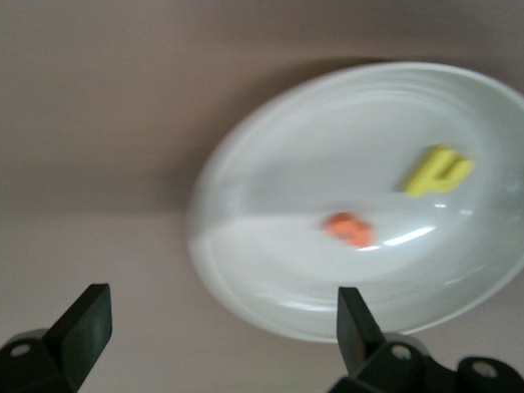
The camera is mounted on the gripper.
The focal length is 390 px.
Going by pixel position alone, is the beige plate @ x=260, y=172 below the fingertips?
no

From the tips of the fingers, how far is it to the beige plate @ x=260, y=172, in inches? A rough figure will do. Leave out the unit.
3

